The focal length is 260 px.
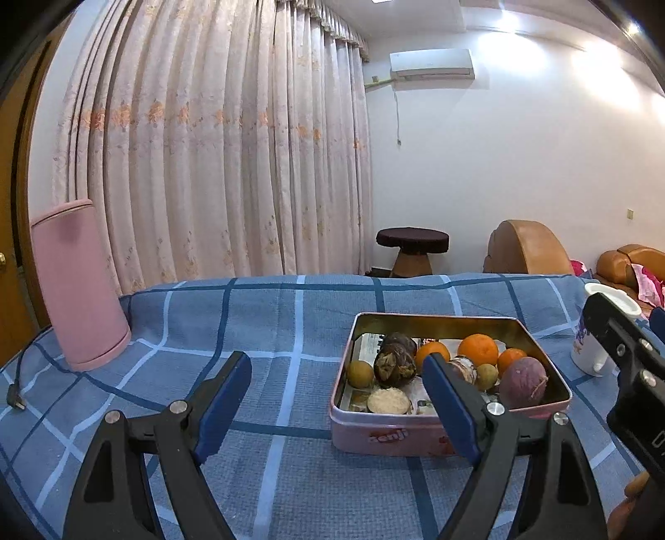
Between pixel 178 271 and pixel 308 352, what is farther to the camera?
pixel 178 271

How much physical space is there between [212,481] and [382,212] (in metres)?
2.62

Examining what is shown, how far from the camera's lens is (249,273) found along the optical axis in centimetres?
135.4

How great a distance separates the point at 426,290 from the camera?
0.34 m

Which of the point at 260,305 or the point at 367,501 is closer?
the point at 367,501

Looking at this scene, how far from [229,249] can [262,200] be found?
31.8 centimetres

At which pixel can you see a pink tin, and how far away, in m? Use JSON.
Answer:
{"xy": [386, 434], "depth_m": 0.152}

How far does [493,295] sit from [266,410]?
0.33 meters

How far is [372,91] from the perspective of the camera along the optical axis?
80.46 inches

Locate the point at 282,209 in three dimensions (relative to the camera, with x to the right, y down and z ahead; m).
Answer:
(-0.308, -0.452, 1.442)

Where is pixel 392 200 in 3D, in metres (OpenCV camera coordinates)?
(0.583, -0.861, 2.439)

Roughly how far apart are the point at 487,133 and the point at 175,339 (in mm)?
2634

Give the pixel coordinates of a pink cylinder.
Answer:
(79, 286)

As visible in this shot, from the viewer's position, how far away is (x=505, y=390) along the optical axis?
173 mm

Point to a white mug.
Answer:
[595, 347]

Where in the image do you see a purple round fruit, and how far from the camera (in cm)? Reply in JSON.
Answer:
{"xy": [521, 381], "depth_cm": 16.0}

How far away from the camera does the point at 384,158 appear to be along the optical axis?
2.30m

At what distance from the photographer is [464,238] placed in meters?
2.25

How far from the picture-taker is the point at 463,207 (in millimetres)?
2146

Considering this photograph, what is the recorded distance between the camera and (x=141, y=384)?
218mm

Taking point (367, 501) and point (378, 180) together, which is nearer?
point (367, 501)
